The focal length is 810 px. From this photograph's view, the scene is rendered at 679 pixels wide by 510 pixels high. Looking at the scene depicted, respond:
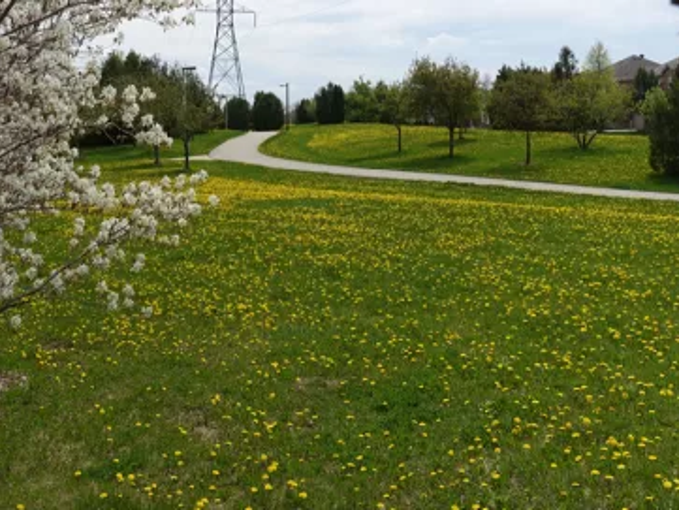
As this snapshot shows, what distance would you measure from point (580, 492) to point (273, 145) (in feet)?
169

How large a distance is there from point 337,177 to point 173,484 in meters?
30.8

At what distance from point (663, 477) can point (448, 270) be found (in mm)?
8419

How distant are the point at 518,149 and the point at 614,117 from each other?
5.65m

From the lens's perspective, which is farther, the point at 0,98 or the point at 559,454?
the point at 559,454

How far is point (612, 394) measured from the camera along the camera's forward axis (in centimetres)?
791

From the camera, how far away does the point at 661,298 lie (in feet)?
39.6

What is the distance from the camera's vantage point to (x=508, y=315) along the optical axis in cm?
1114

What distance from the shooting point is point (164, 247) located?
54.8ft

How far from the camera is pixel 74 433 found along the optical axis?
23.6 feet

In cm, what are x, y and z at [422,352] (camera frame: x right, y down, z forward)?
(96, 113, 945)

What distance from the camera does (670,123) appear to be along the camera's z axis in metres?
36.7

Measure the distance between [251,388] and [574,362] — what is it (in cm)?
358

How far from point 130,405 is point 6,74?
14.1ft

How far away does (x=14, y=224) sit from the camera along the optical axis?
5.92 m

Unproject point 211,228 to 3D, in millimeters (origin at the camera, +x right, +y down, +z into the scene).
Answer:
(-3058, -629, 19481)

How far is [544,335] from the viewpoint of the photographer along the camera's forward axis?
10.1 m

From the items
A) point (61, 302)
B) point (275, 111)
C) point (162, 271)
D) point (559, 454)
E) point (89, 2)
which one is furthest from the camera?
point (275, 111)

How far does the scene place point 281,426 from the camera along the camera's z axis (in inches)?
289

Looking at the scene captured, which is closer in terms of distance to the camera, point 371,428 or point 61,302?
point 371,428

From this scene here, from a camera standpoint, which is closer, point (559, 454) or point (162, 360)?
point (559, 454)

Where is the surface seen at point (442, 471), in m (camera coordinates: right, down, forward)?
(0.81, 1.69, 6.35)

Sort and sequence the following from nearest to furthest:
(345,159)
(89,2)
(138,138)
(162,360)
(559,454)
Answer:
(89,2) < (138,138) < (559,454) < (162,360) < (345,159)
